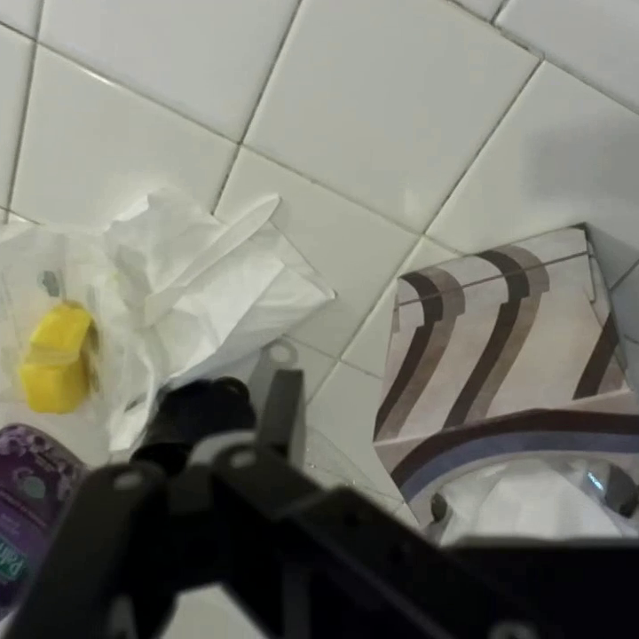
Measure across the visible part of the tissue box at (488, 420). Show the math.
Actual size ≈ 10.7 cm
Edge pixels: (376, 452), (627, 382)
Apparent size = √((627 − 376)² + (452 − 382)²) = 261 px
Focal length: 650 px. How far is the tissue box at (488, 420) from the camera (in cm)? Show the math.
Distance = focal length × actual size ÷ apparent size = 650 × 10.7 ÷ 261 = 26.6 cm
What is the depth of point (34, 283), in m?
0.421
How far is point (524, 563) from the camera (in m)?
0.092
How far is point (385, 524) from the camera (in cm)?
9.1
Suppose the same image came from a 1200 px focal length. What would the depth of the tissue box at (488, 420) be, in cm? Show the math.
Distance = focal length × actual size ÷ apparent size = 1200 × 10.7 ÷ 261 = 49.2 cm
